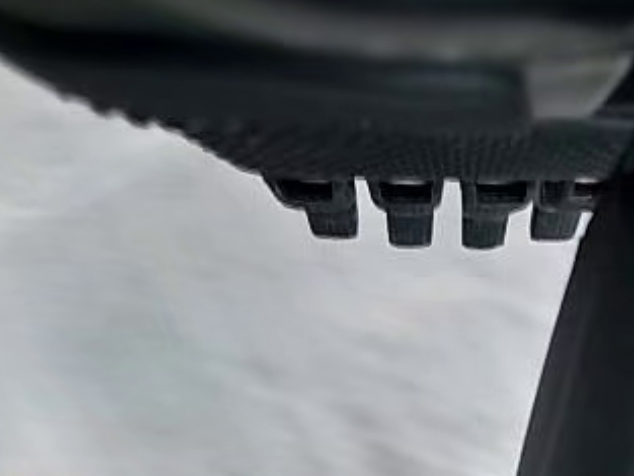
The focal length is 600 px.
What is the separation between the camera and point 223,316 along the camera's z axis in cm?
63.2

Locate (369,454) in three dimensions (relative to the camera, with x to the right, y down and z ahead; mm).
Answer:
(50, 216, 586)

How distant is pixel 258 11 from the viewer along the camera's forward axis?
5.0 cm

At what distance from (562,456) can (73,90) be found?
0.059m

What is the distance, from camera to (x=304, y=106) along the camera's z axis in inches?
2.29

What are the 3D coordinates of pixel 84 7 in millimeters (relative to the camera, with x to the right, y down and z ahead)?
(-17, -17, 55)

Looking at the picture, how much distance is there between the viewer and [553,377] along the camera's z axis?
6.6 centimetres

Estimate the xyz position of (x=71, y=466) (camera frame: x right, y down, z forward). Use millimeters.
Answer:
(-229, 218, 603)

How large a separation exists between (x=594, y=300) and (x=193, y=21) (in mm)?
42

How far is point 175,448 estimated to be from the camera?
0.600 meters

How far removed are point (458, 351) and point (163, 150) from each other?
36.3 cm

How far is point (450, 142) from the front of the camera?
0.205 feet

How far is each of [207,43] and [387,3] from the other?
0.015 m

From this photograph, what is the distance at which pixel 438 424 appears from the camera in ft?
1.934

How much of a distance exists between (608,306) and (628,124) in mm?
16

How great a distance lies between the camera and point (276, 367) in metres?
0.615

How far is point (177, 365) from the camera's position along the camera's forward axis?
24.50 inches
